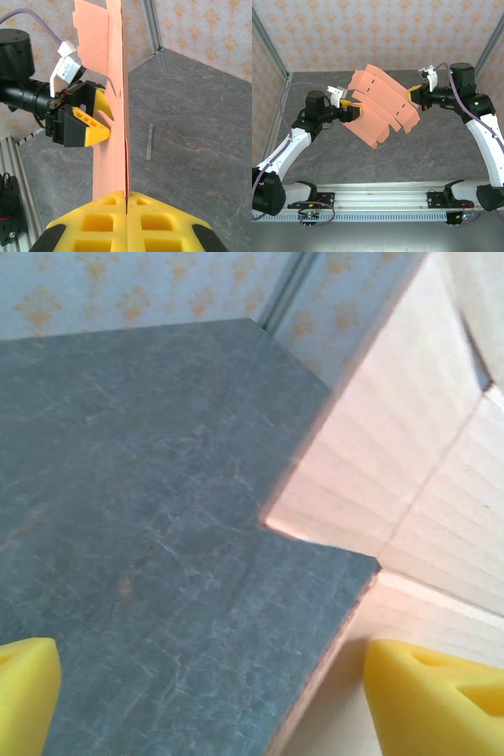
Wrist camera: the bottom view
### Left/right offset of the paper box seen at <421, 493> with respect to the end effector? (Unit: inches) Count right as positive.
1.6

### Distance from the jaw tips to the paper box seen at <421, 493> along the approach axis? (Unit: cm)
0.6

